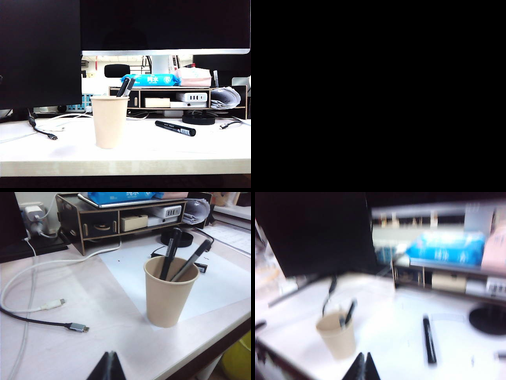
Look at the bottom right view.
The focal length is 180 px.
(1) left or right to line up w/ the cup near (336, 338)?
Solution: left
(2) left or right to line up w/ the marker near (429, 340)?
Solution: right
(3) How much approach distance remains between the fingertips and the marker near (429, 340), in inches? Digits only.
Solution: 8.1
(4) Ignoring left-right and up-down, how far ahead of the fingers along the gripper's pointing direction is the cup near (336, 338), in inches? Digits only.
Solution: 6.6
